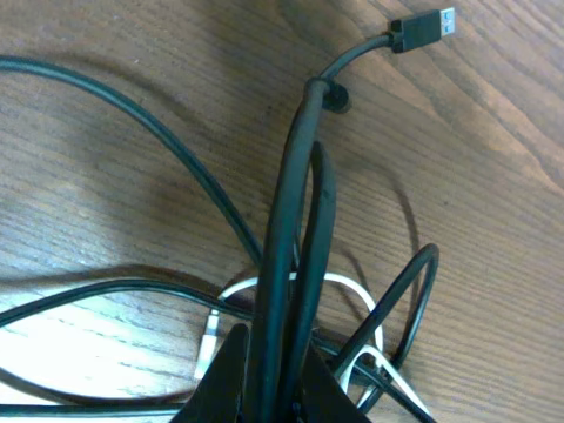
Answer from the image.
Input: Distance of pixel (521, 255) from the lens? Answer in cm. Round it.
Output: That's 23 centimetres.
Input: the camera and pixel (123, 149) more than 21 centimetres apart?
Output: No
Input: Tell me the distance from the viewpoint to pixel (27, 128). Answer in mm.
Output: Roughly 132 millimetres from the viewpoint.
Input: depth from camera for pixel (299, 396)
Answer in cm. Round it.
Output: Depth: 6 centimetres.
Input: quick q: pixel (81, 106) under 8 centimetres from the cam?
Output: No
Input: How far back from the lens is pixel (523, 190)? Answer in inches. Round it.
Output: Its depth is about 9 inches.
